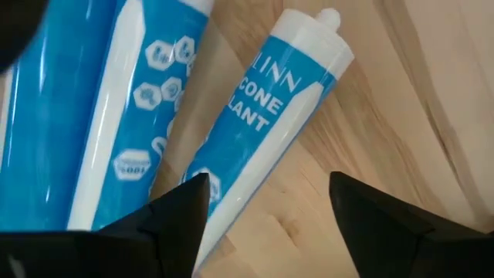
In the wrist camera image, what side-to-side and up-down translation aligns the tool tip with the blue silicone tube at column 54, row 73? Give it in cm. left by 12.1 centimeters, then up by 4.3 centimeters
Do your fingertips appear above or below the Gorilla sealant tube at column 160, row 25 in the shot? below
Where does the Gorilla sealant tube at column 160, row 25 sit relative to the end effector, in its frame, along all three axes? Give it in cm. left by 5.8 centimeters, then up by 6.8 centimeters, then forward by 4.8 centimeters
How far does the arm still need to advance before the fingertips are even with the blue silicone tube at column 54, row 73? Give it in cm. 4.8 centimeters
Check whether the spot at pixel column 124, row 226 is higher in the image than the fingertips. no
